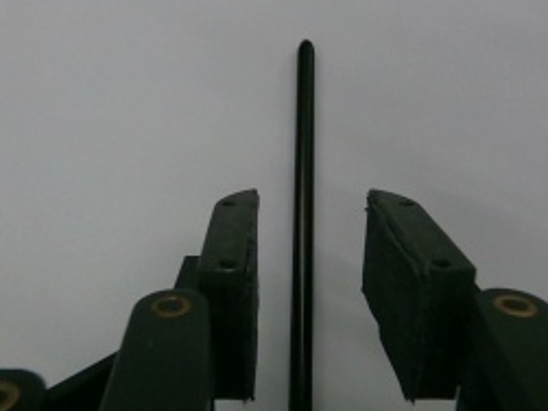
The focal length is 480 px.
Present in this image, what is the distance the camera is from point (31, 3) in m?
0.17

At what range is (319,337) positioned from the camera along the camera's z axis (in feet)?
0.43

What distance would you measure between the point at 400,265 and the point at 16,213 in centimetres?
11.6

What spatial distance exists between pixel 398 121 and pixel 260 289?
0.07m

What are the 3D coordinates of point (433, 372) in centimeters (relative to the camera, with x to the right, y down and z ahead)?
(2.6, 2.7, 7.7)

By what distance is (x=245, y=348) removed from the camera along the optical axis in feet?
0.26

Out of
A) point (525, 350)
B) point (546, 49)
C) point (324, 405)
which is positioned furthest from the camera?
point (546, 49)

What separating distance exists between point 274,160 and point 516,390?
0.338ft

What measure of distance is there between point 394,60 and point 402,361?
0.11 metres

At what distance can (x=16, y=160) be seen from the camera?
0.15 metres

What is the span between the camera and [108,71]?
159 millimetres

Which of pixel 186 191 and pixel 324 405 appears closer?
pixel 324 405

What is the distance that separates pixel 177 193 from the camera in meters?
0.14

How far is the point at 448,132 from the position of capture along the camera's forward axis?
0.15 meters

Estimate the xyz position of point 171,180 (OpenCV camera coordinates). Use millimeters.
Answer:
(-32, -8, 146)

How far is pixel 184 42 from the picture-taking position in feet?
0.54

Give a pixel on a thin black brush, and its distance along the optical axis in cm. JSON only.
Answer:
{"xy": [302, 224], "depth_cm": 14.1}

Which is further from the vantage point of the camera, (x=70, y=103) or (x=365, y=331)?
(x=70, y=103)
